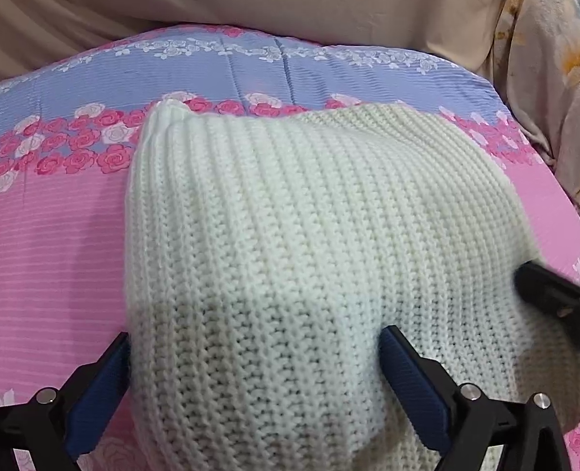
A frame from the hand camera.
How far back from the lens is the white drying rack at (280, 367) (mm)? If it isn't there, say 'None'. None
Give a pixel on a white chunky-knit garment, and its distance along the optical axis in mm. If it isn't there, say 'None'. (304, 241), 98 mm
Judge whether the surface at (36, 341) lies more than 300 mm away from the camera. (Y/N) N
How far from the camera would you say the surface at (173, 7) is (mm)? The z-distance from the camera to the surface at (173, 7) is 357 mm.
